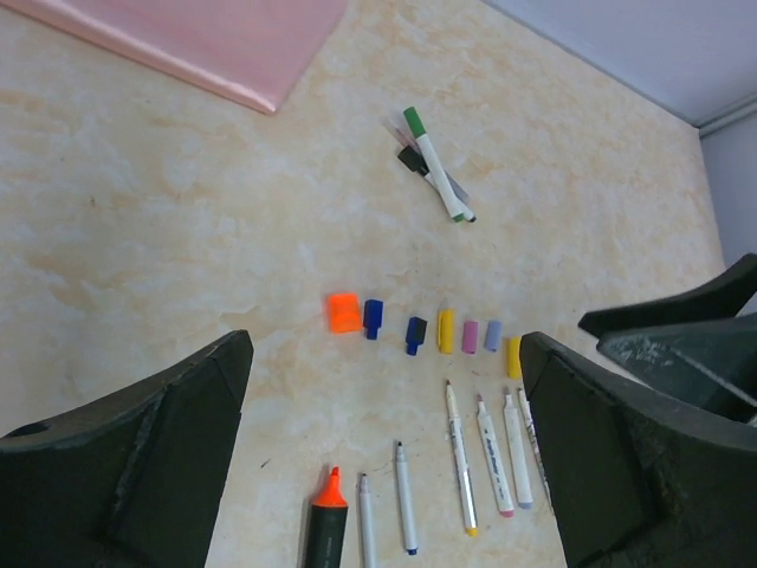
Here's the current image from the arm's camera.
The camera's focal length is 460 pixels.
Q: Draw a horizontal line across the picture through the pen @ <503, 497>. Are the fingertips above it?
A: Yes.
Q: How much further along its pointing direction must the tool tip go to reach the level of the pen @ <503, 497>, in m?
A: 0.041 metres from the fingertips.
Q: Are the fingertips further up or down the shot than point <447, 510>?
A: In the shot, the fingertips appear further up.
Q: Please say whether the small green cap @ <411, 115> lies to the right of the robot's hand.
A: yes
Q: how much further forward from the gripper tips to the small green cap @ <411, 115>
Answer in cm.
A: 34.0 centimetres more.
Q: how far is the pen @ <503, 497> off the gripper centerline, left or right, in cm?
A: Estimate: 10.7 centimetres right.
